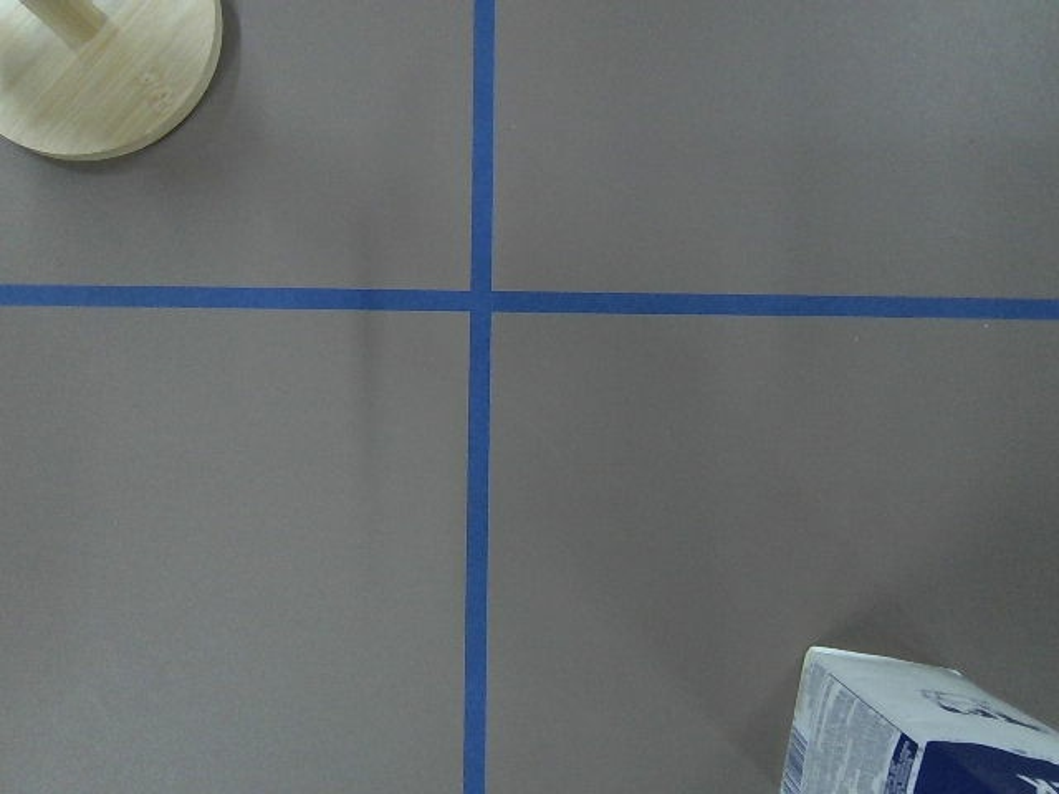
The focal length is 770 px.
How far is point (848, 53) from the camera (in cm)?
37.7
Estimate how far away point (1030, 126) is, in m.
0.376
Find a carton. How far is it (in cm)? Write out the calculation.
Pixel: (884, 727)
Edges: (795, 720), (1036, 720)
Span in pixels = 1036 - 795 = 241 px
Real span: about 9.6 cm
Depth = focal length * real span / span in pixels = 770 * 9.6 / 241 = 30.7 cm
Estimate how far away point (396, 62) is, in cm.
37.5
